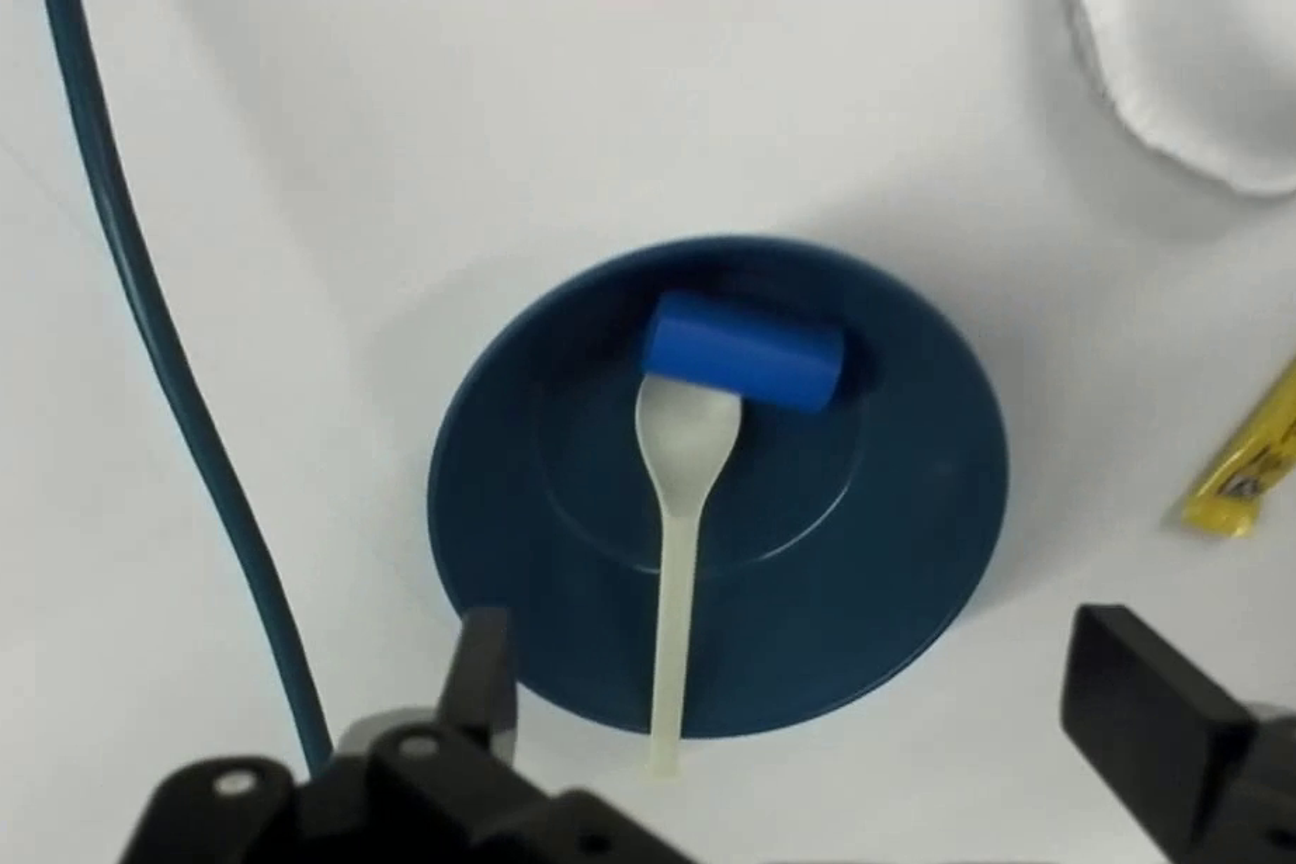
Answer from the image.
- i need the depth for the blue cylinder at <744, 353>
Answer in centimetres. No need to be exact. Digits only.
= 32
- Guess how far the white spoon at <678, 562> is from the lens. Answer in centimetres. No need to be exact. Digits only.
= 37
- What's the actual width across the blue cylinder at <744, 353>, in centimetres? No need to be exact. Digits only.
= 3
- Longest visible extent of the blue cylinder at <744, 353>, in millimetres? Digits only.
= 63
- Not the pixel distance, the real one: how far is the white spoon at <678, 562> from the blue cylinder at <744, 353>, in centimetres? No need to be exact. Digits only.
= 8
